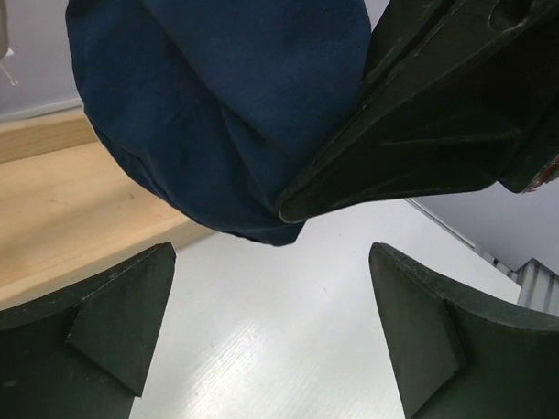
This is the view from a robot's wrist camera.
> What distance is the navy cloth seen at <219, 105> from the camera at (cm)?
12.2 cm.
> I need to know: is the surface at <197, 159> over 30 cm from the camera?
No.
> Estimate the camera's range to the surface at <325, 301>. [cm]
46.3 cm.
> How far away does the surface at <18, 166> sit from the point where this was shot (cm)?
45.5 cm.
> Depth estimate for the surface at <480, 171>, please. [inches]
4.9 in.
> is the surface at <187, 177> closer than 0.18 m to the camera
Yes.
